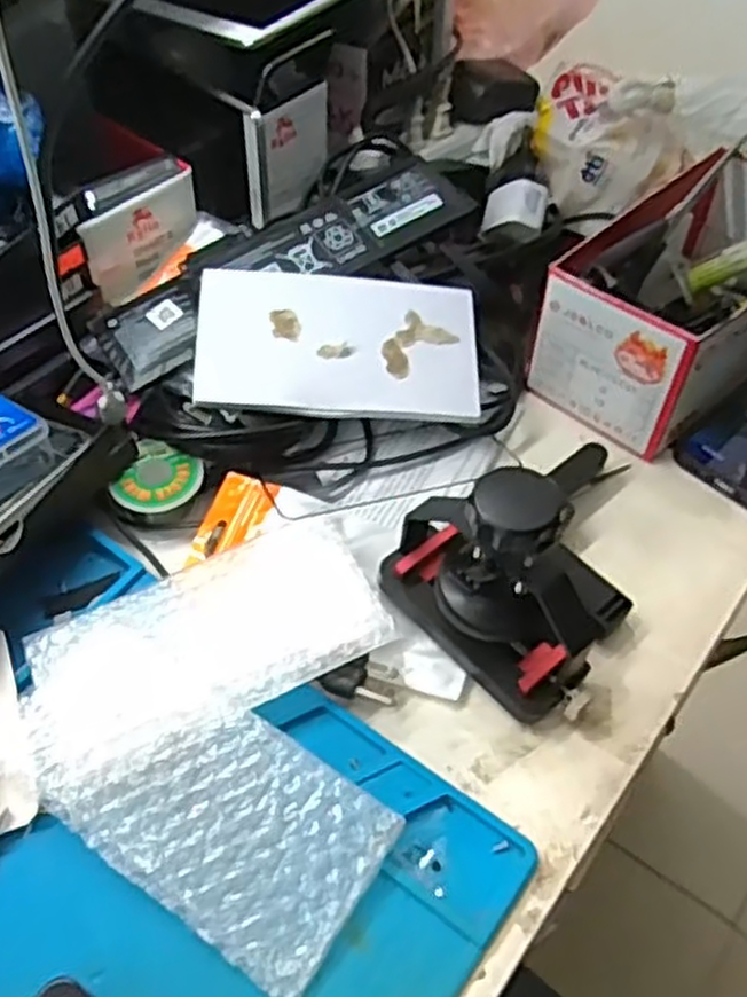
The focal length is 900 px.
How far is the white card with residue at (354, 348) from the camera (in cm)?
53.2
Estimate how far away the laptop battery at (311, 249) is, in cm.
56.5
